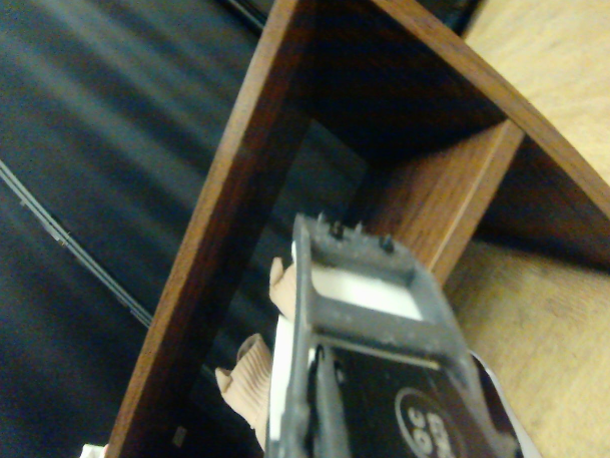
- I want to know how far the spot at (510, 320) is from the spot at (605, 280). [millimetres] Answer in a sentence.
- I get 69 mm.
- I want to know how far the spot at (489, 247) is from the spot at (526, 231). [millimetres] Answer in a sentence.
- I get 61 mm.
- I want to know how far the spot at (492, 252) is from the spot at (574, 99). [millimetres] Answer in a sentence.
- I get 191 mm.
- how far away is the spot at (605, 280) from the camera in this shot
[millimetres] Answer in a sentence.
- It's roughly 211 mm from the lens.
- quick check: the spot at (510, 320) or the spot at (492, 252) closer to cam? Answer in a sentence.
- The spot at (510, 320) is nearer the lens.
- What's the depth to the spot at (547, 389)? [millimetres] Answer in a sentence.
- Its depth is about 209 mm.
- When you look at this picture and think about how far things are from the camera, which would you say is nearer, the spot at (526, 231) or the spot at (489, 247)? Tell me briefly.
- The spot at (526, 231), by the look of it.
